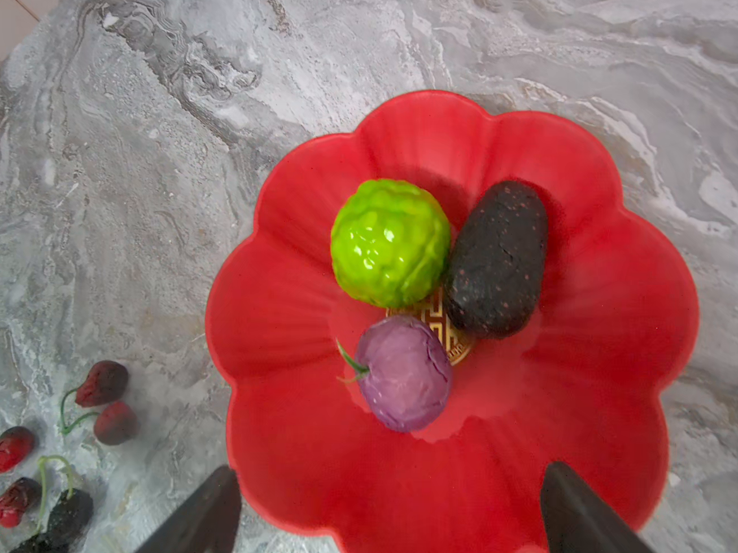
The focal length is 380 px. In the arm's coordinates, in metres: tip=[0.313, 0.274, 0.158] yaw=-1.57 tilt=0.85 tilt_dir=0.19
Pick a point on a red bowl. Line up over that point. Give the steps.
Red bowl: pixel (426, 507)
Where the gripper would land: (432, 446)
Offset right in the picture ≈ -0.003 m
Offset up in the picture ≈ -0.026 m
Picture right, in the arm's axes = (cos(yaw), sin(yaw)) = (cos(-1.57), sin(-1.57)) = (0.001, -1.000)
Picture up, in the arm's axes = (-sin(yaw), cos(yaw)) = (1.000, 0.001)
Move = offset right × picture right + offset up × picture up = -0.003 × (0.001, -1.000) + (-0.026) × (1.000, 0.001) = (-0.026, 0.003) m
Target = tip + move = (0.313, 0.274) + (-0.026, 0.003) = (0.287, 0.277) m
Length of the move = √((-0.026)² + 0.003²) = 0.026 m
Already lined up (within 0.02 m)? 0.026 ≥ 0.02, so no
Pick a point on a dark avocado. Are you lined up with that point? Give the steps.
Dark avocado: pixel (493, 279)
Where the gripper would land: (432, 446)
Offset right in the picture ≈ 0.039 m
Offset up in the picture ≈ 0.076 m
Picture right, in the arm's axes = (cos(yaw), sin(yaw)) = (cos(-1.57), sin(-1.57)) = (0.001, -1.000)
Picture up, in the arm's axes = (-sin(yaw), cos(yaw)) = (1.000, 0.001)
Move = offset right × picture right + offset up × picture up = 0.039 × (0.001, -1.000) + 0.076 × (1.000, 0.001) = (0.076, -0.039) m
Target = tip + move = (0.313, 0.274) + (0.076, -0.039) = (0.389, 0.235) m
Length of the move = √(0.076² + (-0.039)²) = 0.085 m
Lined up (within 0.02 m)? 0.085 ≥ 0.02, so no
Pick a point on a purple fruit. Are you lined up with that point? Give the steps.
Purple fruit: pixel (403, 366)
Where the gripper would land: (432, 446)
Offset right in the picture ≈ -0.009 m
Offset up in the picture ≈ 0.037 m
Picture right, in the arm's axes = (cos(yaw), sin(yaw)) = (cos(-1.57), sin(-1.57)) = (0.001, -1.000)
Picture up, in the arm's axes = (-sin(yaw), cos(yaw)) = (1.000, 0.001)
Move = offset right × picture right + offset up × picture up = -0.009 × (0.001, -1.000) + 0.037 × (1.000, 0.001) = (0.037, 0.009) m
Target = tip + move = (0.313, 0.274) + (0.037, 0.009) = (0.350, 0.283) m
Length of the move = √(0.037² + 0.009²) = 0.038 m
Lined up (within 0.02 m)? 0.038 ≥ 0.02, so no
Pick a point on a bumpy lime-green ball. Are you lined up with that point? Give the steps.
Bumpy lime-green ball: pixel (392, 227)
Where the gripper would land: (432, 446)
Offset right in the picture ≈ -0.010 m
Offset up in the picture ≈ 0.100 m
Picture right, in the arm's axes = (cos(yaw), sin(yaw)) = (cos(-1.57), sin(-1.57)) = (0.001, -1.000)
Picture up, in the arm's axes = (-sin(yaw), cos(yaw)) = (1.000, 0.001)
Move = offset right × picture right + offset up × picture up = -0.010 × (0.001, -1.000) + 0.100 × (1.000, 0.001) = (0.100, 0.010) m
Target = tip + move = (0.313, 0.274) + (0.100, 0.010) = (0.413, 0.284) m
Length of the move = √(0.100² + 0.010²) = 0.100 m
Lined up (within 0.02 m)? 0.100 ≥ 0.02, so no
